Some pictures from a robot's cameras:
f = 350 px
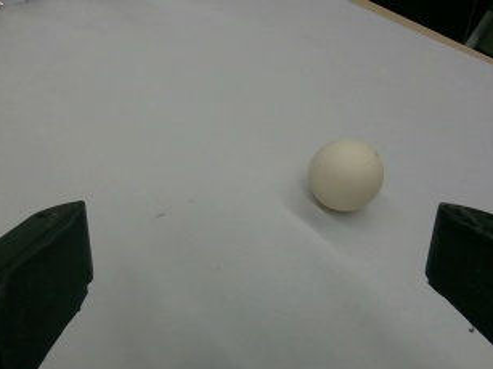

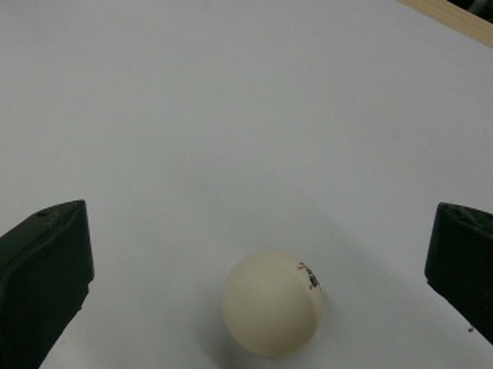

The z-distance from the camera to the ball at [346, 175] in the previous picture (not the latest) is 178 mm.
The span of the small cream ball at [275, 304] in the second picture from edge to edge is 38 mm.
